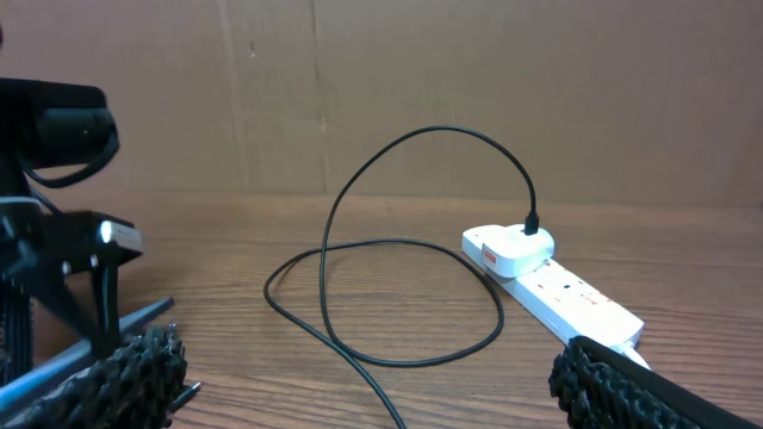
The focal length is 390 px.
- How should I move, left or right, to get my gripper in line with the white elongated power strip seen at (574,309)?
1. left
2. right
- 2
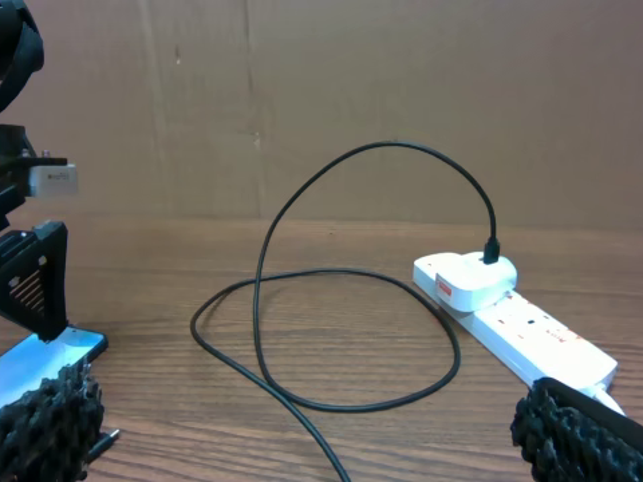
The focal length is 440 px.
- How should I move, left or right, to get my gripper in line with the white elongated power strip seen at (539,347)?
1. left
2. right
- 2
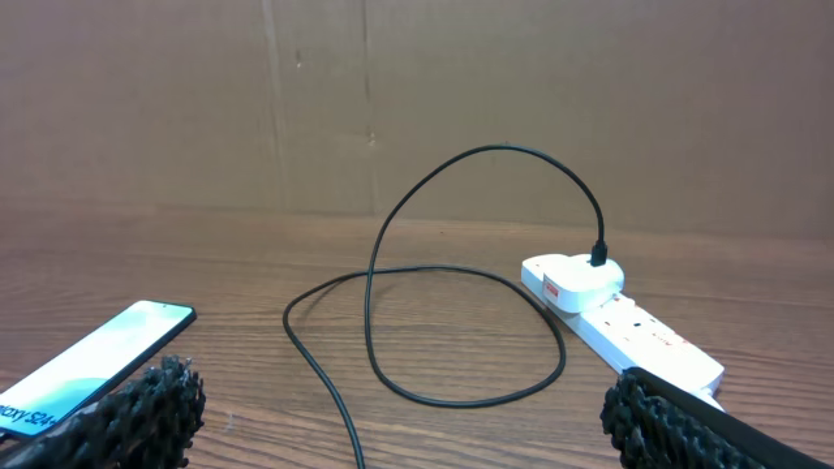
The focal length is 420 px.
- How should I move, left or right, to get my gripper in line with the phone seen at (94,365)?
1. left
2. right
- 1
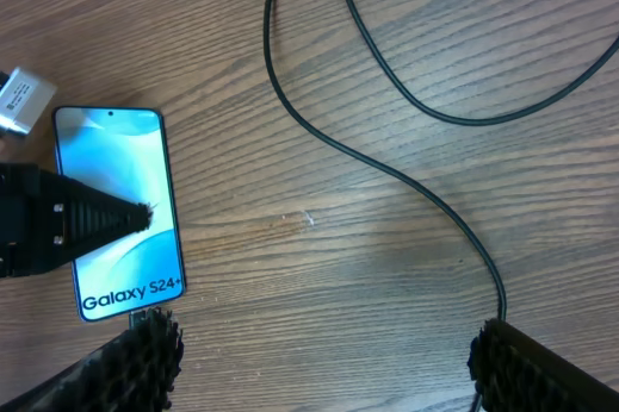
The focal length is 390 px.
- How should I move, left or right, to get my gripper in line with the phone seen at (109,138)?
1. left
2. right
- 1
